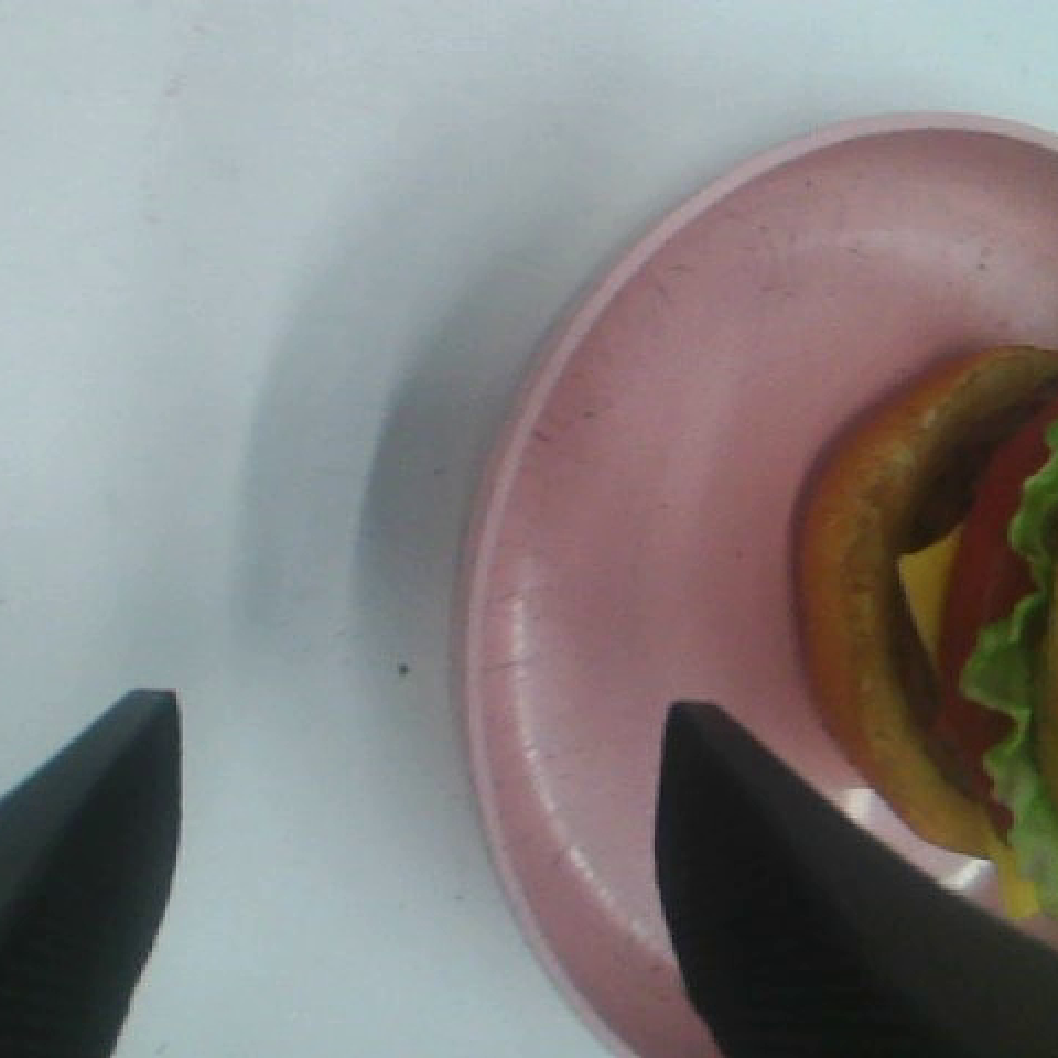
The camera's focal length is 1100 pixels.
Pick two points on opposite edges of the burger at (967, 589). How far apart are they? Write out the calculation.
Real size ≈ 9.3 cm
Edges: (967, 353), (967, 854)
Size in the image = 854 − 353 = 501 px
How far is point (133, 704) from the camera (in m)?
0.109
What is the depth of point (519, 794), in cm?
20.9
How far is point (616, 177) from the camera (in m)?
0.217
